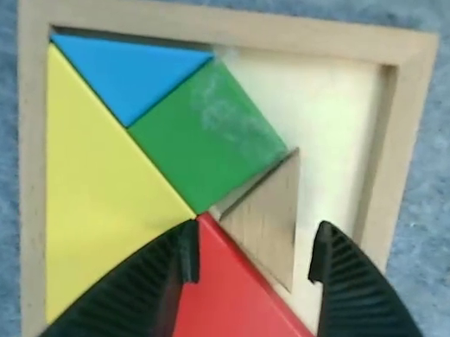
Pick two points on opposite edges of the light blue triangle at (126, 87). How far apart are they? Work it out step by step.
Physical size ≈ 2.3 cm
Opposite edges: (122, 123), (132, 43)
Size in pixels = √((132 - 122)² + (123 - 43)²) = 81 px
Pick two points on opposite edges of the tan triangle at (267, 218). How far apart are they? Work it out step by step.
Physical size ≈ 2.3 cm
Opposite edges: (221, 215), (295, 220)
Size in pixels = √((295 - 221)² + (220 - 215)²) = 74 px
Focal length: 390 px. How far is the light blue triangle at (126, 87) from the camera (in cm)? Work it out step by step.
Distance from the camera = focal length × physical size / size in pixels = 390 × 2.3 / 81 = 11.1 cm
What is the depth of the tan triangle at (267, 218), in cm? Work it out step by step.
Distance from the camera = focal length × physical size / size in pixels = 390 × 2.3 / 74 = 12.1 cm
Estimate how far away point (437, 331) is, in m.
0.138
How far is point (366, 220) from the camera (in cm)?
12.4
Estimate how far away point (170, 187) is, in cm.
12.1
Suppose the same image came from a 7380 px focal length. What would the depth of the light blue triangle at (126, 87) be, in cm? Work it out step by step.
Distance from the camera = focal length × physical size / size in pixels = 7380 × 2.3 / 81 = 209.6 cm
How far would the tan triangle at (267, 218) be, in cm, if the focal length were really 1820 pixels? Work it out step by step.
Distance from the camera = focal length × physical size / size in pixels = 1820 × 2.3 / 74 = 56.6 cm
